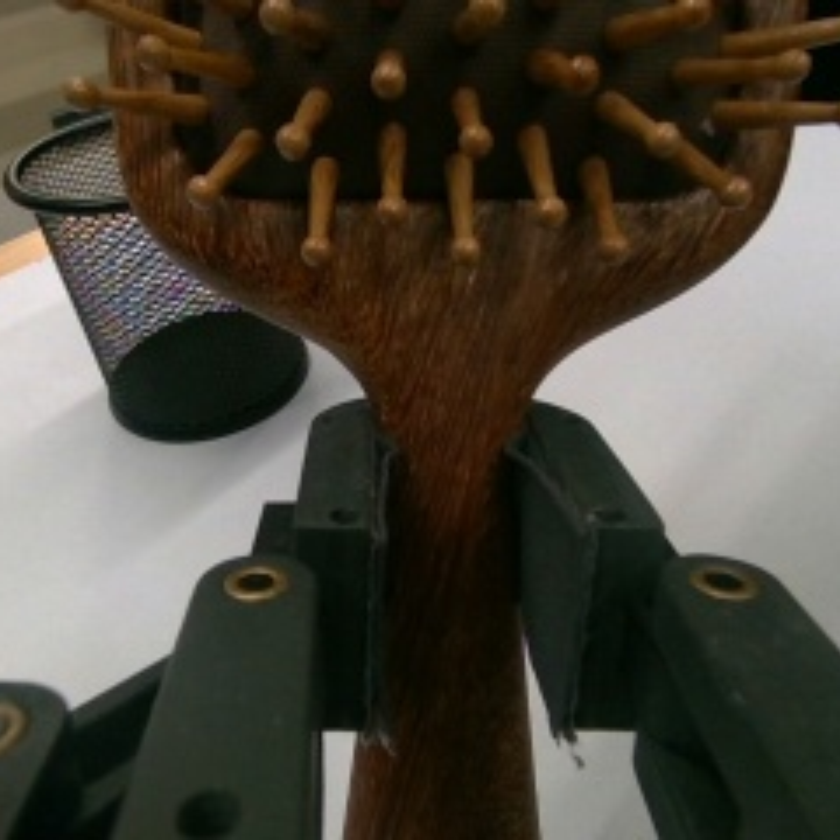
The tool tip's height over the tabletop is 10.1 cm.
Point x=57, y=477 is 0.0 cm above the tabletop.
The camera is 17.9 cm above the tabletop.
